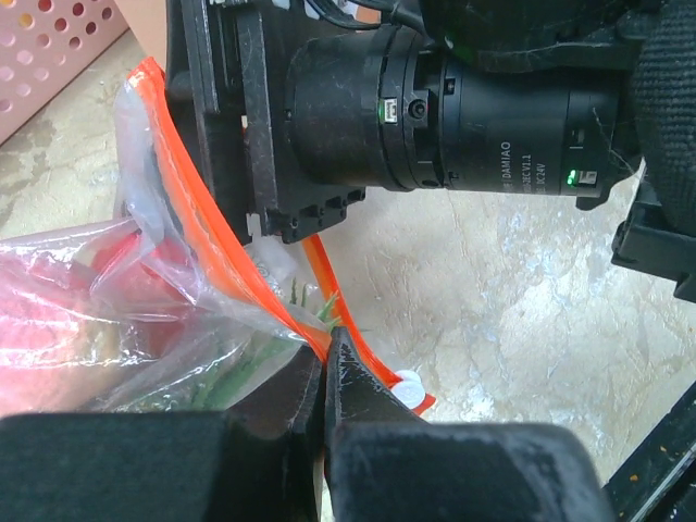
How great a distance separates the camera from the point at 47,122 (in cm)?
28.5

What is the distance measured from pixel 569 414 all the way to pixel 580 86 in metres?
0.23

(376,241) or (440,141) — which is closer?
(440,141)

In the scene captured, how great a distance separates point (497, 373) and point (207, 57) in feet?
0.77

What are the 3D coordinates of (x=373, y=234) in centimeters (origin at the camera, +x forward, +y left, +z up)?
(28.3, -1.3, 2.0)

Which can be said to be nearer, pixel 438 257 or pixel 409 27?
pixel 409 27

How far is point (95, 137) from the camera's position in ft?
0.94

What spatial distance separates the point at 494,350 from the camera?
271 mm

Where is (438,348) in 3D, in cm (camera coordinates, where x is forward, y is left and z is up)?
(26.9, -5.4, -5.3)

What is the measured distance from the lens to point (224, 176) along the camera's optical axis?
0.15 meters

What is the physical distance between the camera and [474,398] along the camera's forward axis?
0.26 meters

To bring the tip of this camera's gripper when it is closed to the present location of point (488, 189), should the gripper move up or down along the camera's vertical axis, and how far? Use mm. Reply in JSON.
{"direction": "up", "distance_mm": 50}

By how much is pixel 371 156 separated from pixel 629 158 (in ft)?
0.24

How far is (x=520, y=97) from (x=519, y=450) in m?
0.11

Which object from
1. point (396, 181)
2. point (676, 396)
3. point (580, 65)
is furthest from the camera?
point (676, 396)

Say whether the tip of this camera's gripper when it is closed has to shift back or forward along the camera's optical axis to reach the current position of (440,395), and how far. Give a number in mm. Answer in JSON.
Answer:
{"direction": "forward", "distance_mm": 114}

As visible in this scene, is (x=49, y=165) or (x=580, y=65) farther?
(x=49, y=165)

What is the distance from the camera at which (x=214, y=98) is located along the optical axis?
0.14 metres

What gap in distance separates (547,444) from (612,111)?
0.10m

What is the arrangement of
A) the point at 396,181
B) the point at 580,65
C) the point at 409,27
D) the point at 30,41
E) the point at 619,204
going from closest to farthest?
1. the point at 580,65
2. the point at 409,27
3. the point at 396,181
4. the point at 30,41
5. the point at 619,204

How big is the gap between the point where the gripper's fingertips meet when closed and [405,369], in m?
0.13

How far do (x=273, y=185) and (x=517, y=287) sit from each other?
0.20m

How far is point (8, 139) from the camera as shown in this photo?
11.00 inches

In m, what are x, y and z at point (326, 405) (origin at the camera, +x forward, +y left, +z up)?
(0.085, 0.005, -0.028)

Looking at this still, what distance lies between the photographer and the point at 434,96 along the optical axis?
125 mm

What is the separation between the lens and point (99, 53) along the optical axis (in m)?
0.29

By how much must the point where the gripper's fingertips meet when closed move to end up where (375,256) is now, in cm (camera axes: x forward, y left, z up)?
(13.1, -2.3, 3.1)
